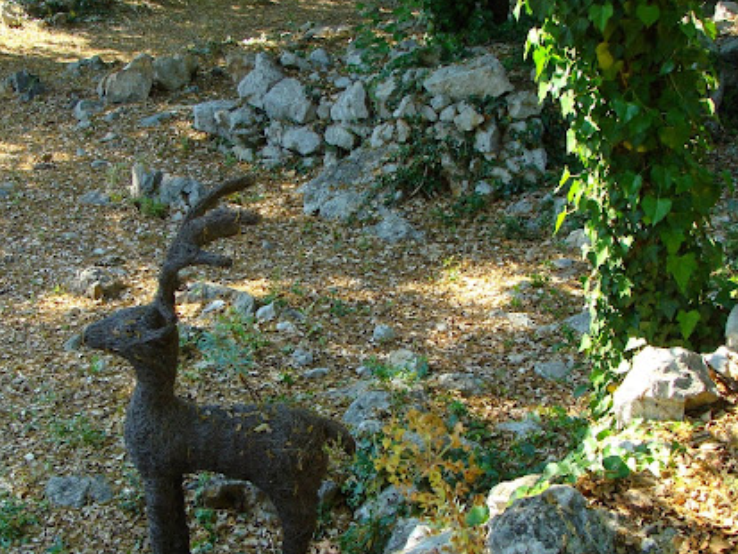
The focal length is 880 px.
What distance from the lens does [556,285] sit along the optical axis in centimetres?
643

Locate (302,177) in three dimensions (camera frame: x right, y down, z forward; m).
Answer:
(-0.65, -0.96, 8.53)

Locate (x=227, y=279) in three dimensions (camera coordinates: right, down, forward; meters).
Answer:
(-1.11, 0.02, 6.85)

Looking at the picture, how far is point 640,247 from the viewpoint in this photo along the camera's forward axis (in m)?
4.00

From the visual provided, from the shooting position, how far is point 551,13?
3.72m

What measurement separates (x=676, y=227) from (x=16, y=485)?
11.7 ft

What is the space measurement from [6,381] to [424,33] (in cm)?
609

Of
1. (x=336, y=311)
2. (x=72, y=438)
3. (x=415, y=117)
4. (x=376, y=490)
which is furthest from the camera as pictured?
(x=415, y=117)

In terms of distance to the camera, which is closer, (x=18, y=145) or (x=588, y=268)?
(x=588, y=268)

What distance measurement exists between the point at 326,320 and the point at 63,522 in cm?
237

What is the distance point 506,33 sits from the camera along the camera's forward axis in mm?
9205

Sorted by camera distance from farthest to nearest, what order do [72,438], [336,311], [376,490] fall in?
[336,311] > [72,438] > [376,490]

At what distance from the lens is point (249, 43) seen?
11200 millimetres

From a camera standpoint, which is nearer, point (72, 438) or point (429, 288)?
point (72, 438)

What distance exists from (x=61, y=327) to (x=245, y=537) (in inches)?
108

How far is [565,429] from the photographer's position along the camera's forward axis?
4.57m

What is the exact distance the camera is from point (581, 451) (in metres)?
3.57

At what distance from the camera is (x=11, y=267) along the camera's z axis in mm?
7156

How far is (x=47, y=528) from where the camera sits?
4290 mm

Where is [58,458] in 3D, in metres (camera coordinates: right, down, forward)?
(-1.75, 1.02, 4.80)

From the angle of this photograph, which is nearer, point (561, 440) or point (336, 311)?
point (561, 440)

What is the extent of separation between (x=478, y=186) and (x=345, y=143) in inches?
60.1

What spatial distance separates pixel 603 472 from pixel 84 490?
2.70 metres
